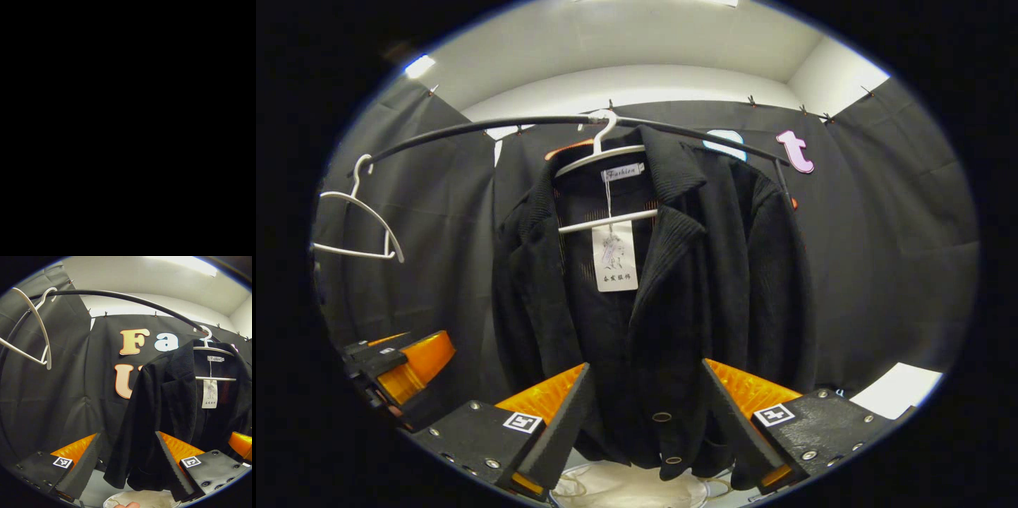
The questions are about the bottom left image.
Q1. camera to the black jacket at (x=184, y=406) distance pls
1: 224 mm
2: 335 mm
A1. 1: 224 mm

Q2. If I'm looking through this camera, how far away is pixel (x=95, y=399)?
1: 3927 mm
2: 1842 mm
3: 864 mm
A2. 3: 864 mm

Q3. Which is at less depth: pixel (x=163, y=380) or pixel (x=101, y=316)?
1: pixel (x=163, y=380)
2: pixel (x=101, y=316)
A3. 1: pixel (x=163, y=380)

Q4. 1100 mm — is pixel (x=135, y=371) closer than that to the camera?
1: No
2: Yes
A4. 2: Yes

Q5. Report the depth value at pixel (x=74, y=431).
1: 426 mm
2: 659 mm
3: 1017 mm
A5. 2: 659 mm

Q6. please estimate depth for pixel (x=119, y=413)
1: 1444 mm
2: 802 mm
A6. 2: 802 mm

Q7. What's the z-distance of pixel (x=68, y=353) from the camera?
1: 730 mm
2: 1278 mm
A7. 1: 730 mm

